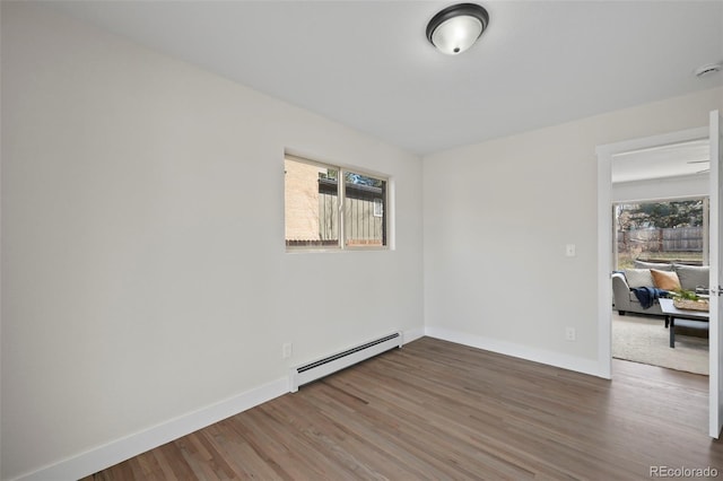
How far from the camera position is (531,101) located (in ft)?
8.30

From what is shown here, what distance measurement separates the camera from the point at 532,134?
3209mm

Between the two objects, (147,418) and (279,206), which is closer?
(147,418)

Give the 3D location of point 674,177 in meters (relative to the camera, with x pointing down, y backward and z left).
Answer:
(-1.19, -5.79, -5.96)

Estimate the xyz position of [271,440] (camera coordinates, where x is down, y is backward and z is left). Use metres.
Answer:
(1.26, -1.92, 0.56)

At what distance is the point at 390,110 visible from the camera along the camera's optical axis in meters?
2.72

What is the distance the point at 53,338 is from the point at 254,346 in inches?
44.2

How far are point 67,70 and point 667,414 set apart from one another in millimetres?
4293

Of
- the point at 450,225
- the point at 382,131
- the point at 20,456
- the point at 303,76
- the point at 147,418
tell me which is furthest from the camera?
the point at 450,225

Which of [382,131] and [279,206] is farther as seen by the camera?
[382,131]

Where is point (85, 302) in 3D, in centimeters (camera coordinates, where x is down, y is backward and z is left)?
(33, -163, 148)

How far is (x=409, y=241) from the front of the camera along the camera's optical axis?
3879mm

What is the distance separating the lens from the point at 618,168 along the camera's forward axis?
514cm

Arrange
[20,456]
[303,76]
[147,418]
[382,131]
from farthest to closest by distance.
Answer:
[382,131] > [303,76] > [147,418] > [20,456]

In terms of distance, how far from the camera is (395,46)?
6.05ft

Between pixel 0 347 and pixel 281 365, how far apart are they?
5.20ft

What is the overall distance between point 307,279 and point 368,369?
3.63ft

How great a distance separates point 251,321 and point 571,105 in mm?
3187

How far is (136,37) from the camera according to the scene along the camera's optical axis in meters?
1.77

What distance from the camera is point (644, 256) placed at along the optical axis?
20.8ft

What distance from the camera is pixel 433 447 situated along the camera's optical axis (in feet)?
6.05

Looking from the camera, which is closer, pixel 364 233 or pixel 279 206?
pixel 279 206

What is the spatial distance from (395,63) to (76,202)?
6.66 feet
